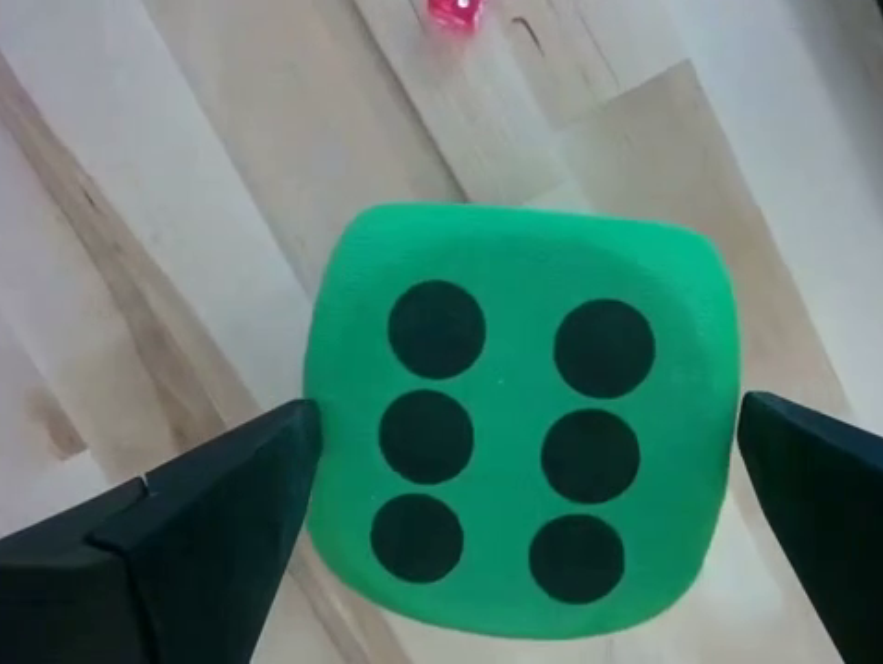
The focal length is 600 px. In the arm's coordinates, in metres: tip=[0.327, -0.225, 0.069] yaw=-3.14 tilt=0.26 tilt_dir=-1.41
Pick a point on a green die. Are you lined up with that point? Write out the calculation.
Green die: pixel (518, 452)
Where the gripper would land: (543, 432)
Gap right in the picture: about -0.005 m
Gap up in the picture: about -0.002 m
Picture right, in the arm's axes = (cos(yaw), sin(yaw)) = (cos(-3.14), sin(-3.14)) = (-1.000, -0.002)
Picture up, in the arm's axes = (-sin(yaw), cos(yaw)) = (0.002, -1.000)
Move = gap right * picture right + gap up * picture up = -0.005 * (-1.000, -0.002) + (-0.002) * (0.002, -1.000) = (0.005, 0.002) m
Target = tip + move = (0.327, -0.225) + (0.005, 0.002) = (0.332, -0.223) m
Length of the move = sqrt(0.005^2 + 0.002^2) = 0.005 m
Lined up (within 0.02 m)? 0.005 < 0.02, so yes
